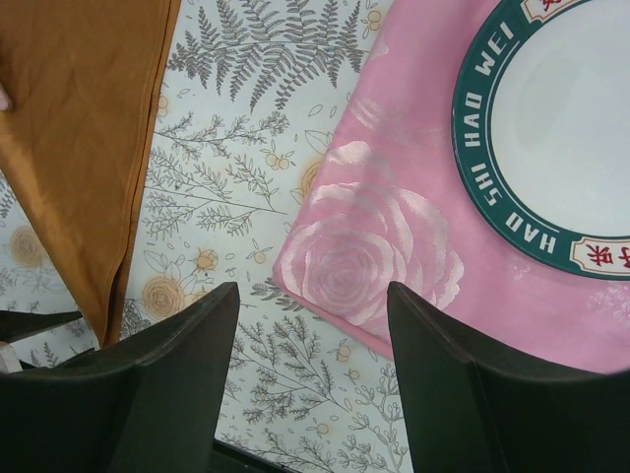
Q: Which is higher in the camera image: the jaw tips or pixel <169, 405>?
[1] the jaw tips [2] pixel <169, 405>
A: 1
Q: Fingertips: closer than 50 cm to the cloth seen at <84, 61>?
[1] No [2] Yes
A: 2
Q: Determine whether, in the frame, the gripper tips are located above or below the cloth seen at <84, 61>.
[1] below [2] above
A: 1
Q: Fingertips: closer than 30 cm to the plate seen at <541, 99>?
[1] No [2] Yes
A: 2
